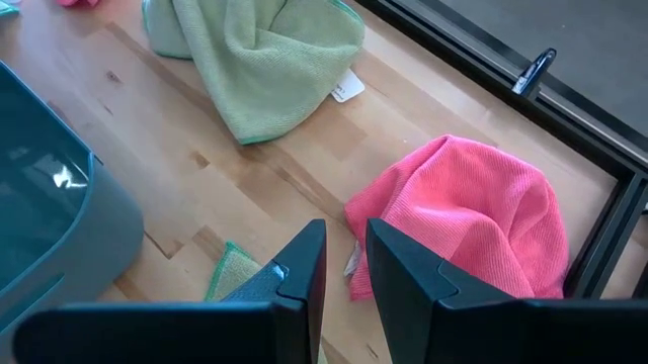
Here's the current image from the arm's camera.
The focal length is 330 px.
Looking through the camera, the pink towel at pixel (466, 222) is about 26.8 centimetres away.
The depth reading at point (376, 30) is 39.6 centimetres.
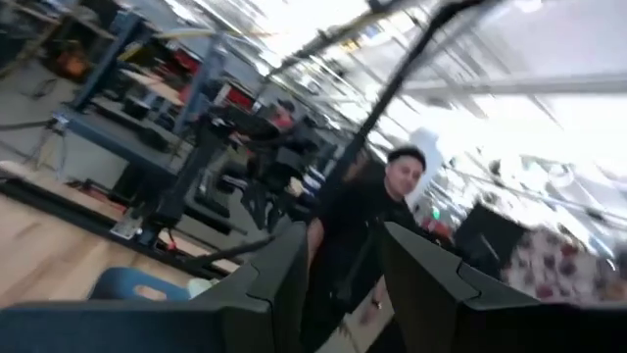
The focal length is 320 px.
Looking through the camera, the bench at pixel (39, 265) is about 61.4 centimetres away.
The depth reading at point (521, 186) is 394.9 centimetres.
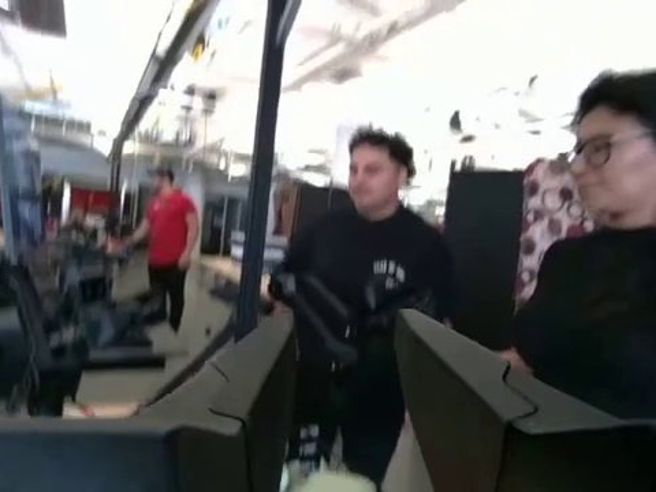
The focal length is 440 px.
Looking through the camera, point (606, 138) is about 72.8 centimetres away.
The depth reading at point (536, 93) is 401.8 centimetres.
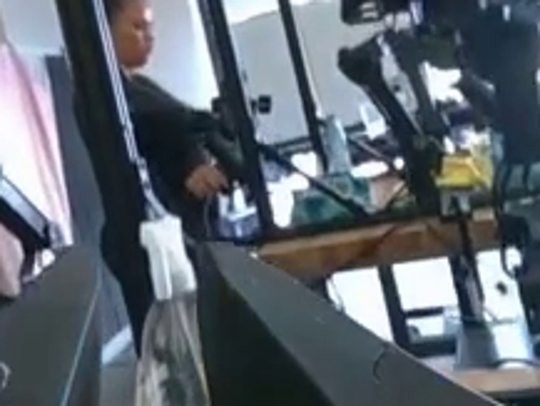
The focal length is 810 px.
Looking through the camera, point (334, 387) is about 7.2 centimetres away.
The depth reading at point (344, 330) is 8.4 centimetres.
